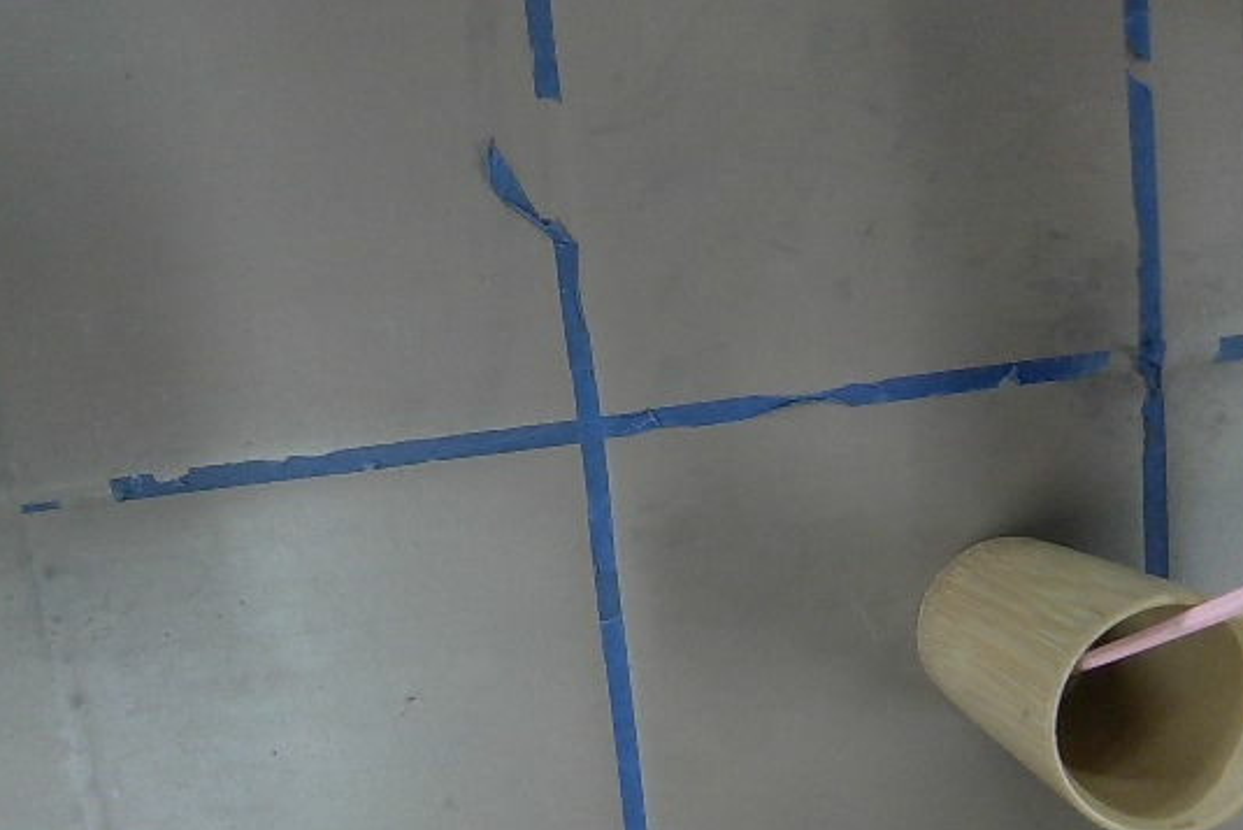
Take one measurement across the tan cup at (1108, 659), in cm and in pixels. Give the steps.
Actual size ≈ 7.6 cm
Endpoints: (1051, 787), (1146, 578)
Size in the image = √((1146 - 1051)² + (787 - 578)²) = 230 px
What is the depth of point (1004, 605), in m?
0.40
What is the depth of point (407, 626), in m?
0.48
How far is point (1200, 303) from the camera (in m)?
0.45
